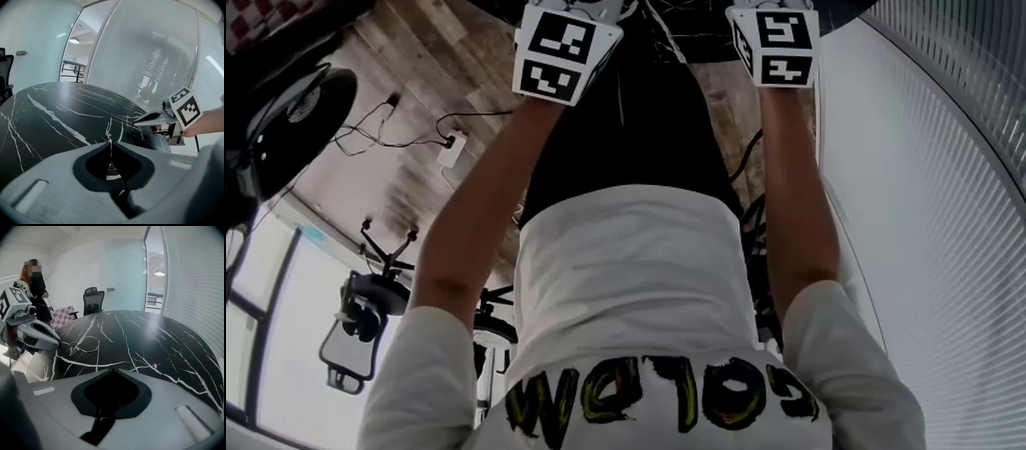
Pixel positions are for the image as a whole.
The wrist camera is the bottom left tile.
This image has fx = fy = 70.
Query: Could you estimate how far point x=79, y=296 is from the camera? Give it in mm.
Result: 1569 mm
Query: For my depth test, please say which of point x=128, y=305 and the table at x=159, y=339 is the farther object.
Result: point x=128, y=305
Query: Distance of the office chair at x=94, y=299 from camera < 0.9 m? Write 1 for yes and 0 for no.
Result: 0
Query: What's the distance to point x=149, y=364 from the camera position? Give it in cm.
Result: 13.1 cm
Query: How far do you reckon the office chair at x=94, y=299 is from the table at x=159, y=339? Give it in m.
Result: 1.520 m
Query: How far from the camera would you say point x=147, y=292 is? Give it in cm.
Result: 127.1 cm
